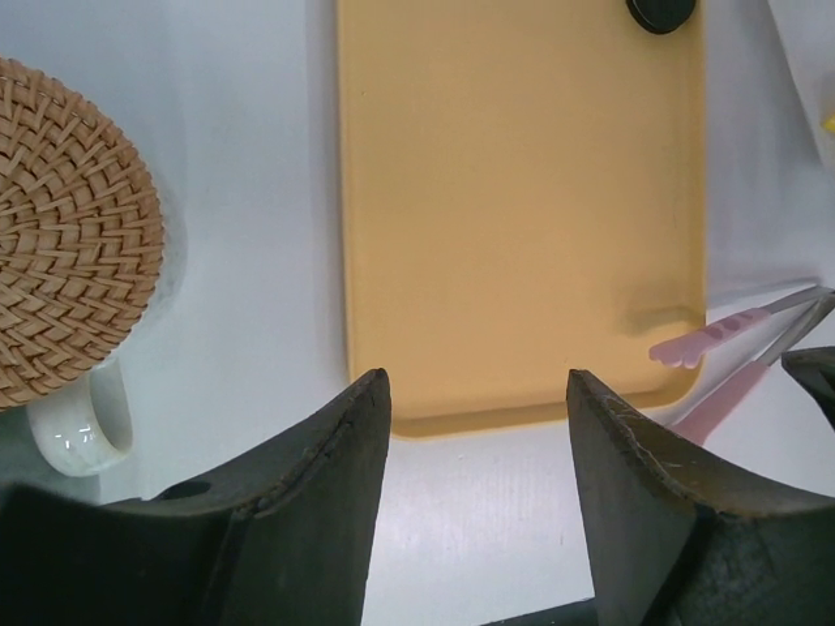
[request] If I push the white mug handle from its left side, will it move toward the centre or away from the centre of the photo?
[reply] toward the centre
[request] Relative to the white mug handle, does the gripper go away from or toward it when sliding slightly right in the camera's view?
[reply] away from
